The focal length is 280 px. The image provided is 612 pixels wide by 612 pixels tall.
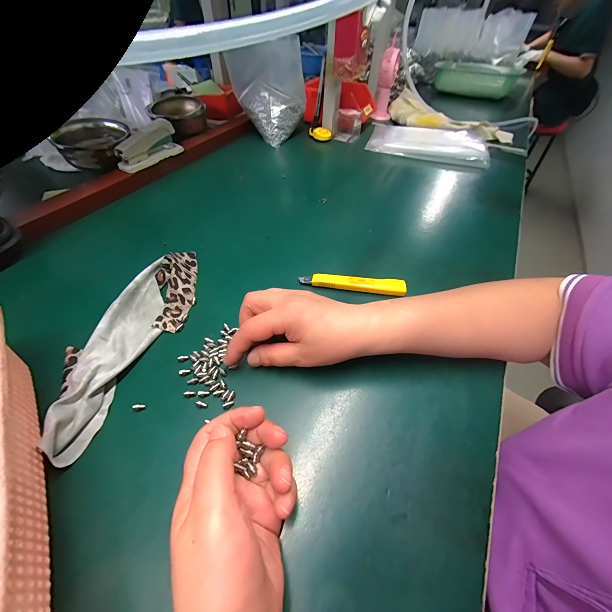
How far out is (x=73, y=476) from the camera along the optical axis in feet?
0.679

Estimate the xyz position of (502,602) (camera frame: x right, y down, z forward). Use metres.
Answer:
(0.126, 0.189, 0.176)

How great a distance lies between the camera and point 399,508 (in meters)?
0.198

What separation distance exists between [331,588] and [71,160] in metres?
0.692

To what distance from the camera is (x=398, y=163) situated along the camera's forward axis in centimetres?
60.5

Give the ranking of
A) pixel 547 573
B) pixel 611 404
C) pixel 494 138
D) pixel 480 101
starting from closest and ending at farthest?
pixel 547 573, pixel 611 404, pixel 494 138, pixel 480 101

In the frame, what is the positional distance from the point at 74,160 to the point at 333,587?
691 millimetres

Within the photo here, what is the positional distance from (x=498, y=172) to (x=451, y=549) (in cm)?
66.6

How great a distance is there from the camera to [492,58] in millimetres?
1168

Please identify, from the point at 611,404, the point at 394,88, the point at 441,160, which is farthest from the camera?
the point at 394,88

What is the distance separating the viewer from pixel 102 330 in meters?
0.280

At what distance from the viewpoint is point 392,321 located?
0.804 feet

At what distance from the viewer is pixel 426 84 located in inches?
49.43

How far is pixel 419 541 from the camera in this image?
18.6 centimetres

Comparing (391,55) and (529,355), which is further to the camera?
(391,55)

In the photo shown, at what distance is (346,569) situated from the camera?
17.8 cm

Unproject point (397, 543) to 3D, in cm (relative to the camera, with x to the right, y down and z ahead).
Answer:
(6.2, 16.0, 18.6)

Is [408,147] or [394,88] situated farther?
[394,88]

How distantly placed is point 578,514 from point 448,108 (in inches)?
55.29

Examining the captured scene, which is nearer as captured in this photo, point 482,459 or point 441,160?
point 482,459

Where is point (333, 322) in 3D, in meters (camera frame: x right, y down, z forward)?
(0.024, 0.014, 0.238)

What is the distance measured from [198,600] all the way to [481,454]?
0.698 feet

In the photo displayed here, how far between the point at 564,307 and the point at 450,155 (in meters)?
0.486
